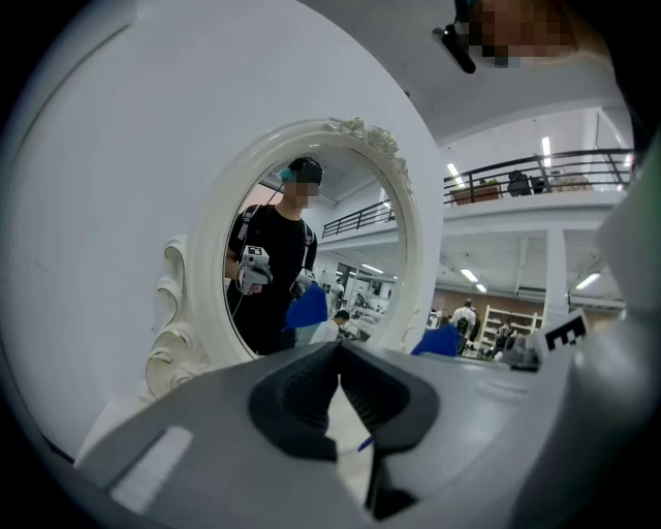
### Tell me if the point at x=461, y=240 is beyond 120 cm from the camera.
Yes

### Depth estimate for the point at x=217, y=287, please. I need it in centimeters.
21.1

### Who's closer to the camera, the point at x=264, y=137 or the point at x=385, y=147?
point at x=264, y=137

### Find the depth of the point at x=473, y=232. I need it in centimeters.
182.7

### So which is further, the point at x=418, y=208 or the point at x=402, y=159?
point at x=418, y=208

